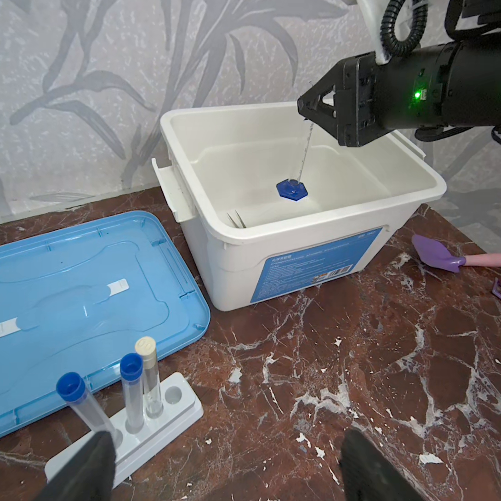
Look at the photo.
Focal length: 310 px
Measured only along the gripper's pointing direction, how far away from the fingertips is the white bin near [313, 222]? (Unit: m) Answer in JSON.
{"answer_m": 0.244}

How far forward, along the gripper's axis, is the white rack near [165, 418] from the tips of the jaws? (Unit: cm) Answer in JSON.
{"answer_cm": 15.4}

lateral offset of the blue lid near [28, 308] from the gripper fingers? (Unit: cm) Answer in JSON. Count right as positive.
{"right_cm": -25.8}

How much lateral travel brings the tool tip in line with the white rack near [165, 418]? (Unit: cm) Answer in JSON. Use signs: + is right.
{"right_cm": -6.0}

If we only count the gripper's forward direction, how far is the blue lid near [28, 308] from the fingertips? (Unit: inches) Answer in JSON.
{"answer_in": 11.2}

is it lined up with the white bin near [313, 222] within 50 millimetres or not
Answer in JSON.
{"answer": false}

